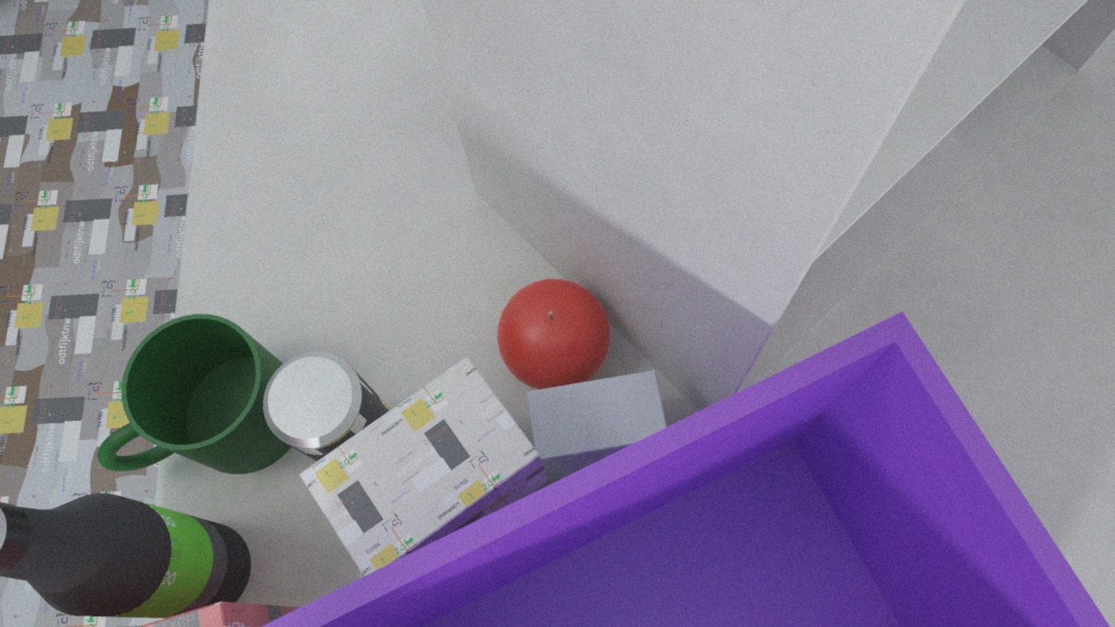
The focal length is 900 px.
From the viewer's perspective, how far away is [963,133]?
65.6 centimetres

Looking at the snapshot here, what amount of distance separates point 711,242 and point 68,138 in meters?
1.381

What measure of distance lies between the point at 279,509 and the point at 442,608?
0.146 m

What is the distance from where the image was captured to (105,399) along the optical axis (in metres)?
1.298

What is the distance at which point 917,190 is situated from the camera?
643 millimetres

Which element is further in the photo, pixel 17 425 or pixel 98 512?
pixel 17 425

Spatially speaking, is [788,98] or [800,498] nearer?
[788,98]

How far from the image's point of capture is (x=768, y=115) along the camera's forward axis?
283 millimetres

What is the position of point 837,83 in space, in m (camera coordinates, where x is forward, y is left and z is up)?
(0.245, -0.076, 0.062)

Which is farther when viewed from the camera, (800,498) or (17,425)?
(17,425)

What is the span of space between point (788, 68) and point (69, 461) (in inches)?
50.88

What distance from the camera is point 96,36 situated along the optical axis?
1.509 metres

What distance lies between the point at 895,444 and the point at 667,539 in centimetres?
18.6

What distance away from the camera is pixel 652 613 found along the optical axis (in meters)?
0.559

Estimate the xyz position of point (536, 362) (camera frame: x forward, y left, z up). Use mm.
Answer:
(558, 13, -30)

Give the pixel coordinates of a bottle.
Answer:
(122,557)

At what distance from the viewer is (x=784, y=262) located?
348 millimetres

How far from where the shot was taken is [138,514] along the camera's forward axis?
0.455m
